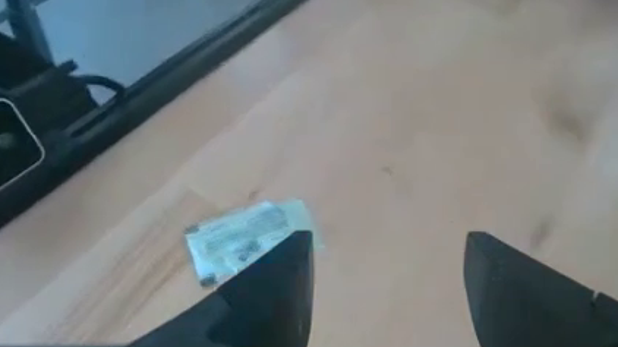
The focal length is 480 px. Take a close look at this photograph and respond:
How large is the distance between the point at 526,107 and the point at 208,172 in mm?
203

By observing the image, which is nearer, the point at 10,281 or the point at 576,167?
the point at 10,281

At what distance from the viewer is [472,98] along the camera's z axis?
12.07 inches

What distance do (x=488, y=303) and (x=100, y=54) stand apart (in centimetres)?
185.0

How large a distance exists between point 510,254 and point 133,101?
0.270m

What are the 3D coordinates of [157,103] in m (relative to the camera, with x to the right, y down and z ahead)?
(-0.096, -0.045, 0.312)

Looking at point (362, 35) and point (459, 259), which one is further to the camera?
point (362, 35)

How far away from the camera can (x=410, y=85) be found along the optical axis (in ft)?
1.040

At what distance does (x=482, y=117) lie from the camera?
29.5 centimetres

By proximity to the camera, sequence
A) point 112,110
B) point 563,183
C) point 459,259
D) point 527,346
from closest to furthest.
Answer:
point 527,346 → point 459,259 → point 563,183 → point 112,110

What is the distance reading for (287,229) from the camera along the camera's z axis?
24.5 centimetres

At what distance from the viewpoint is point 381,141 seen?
28.4cm

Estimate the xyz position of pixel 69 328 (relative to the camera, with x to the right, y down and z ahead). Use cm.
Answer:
(-10.6, 6.9, 21.6)

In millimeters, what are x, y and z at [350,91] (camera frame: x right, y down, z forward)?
(28, -54, 315)

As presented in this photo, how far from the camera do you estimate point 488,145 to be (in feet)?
0.919

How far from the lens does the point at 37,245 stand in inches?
9.69

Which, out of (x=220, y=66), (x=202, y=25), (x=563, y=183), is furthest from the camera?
(x=202, y=25)

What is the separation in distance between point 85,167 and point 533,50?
309mm

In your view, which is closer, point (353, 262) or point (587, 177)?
point (353, 262)

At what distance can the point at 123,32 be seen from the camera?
71.00 inches

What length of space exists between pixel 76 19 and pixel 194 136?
1.855 meters

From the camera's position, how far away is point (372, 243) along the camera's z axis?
0.239m

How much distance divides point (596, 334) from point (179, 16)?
1.976 metres
